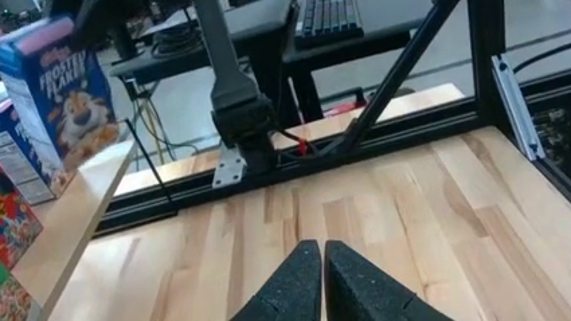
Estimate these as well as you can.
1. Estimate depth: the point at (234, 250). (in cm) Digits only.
58.6
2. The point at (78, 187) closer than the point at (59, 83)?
no
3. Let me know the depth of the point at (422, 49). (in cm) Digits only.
60.3
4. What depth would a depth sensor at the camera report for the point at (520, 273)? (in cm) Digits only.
42.5
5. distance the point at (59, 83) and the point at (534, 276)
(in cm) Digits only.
46.9
